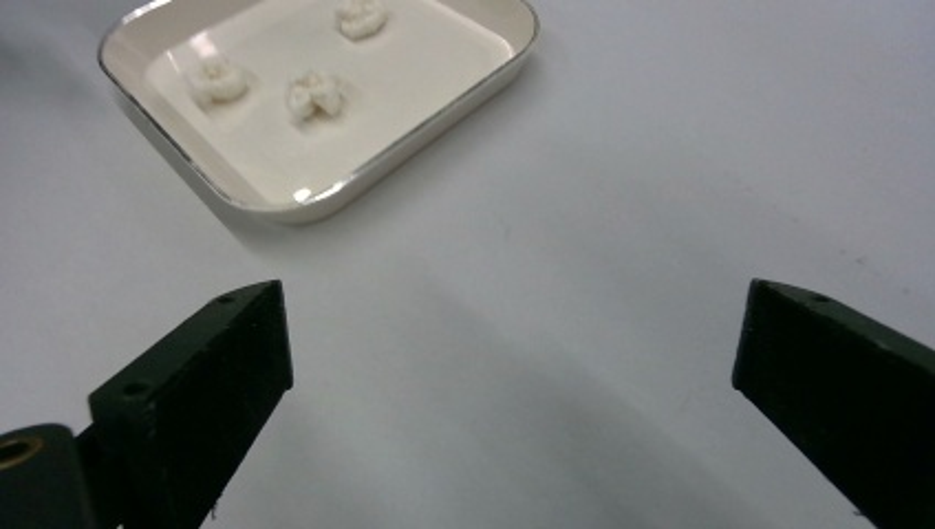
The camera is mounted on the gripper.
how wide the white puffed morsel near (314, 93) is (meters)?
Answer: 0.021 m
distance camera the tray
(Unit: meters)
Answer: 0.186 m
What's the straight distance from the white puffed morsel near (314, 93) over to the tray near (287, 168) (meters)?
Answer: 0.032 m
